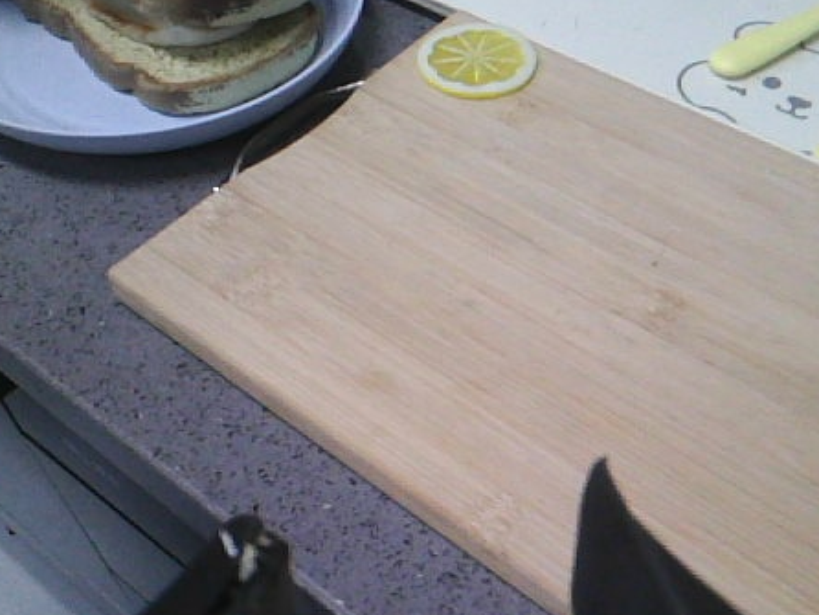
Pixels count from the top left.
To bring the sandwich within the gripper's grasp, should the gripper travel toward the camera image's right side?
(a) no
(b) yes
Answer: (a)
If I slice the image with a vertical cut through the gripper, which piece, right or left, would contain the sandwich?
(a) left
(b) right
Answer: (a)
